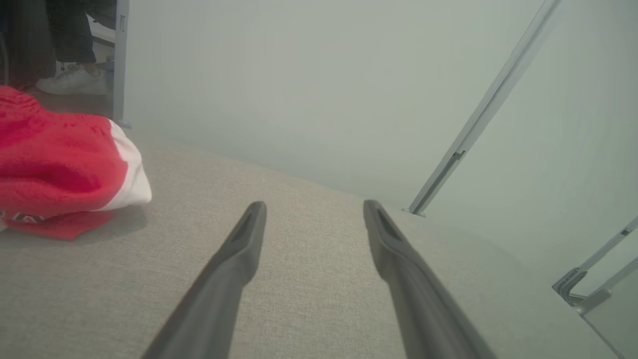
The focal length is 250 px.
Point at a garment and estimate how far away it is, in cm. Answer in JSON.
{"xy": [72, 170], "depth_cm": 17.8}
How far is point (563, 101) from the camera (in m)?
0.703
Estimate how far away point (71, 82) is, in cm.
118.6
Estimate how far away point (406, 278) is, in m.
0.068
